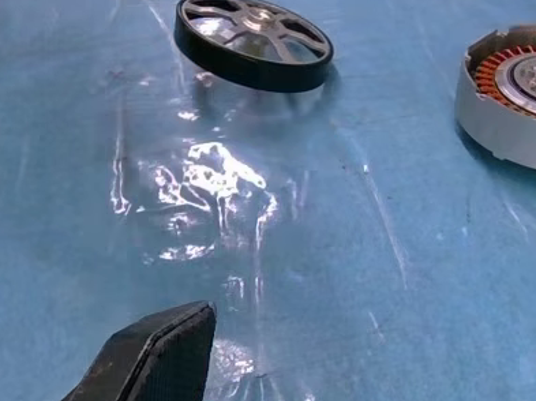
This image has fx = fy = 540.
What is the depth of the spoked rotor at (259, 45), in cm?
26.2
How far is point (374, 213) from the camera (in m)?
0.232
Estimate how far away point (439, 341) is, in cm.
19.1
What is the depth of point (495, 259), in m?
0.217
